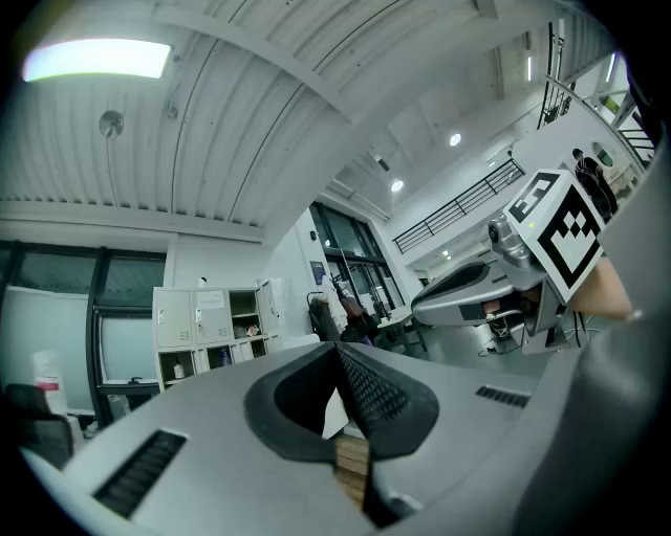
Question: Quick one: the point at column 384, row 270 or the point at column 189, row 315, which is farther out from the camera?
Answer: the point at column 384, row 270

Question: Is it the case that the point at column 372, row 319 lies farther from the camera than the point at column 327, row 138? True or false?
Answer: true

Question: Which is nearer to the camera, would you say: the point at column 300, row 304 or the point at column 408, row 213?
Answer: the point at column 300, row 304

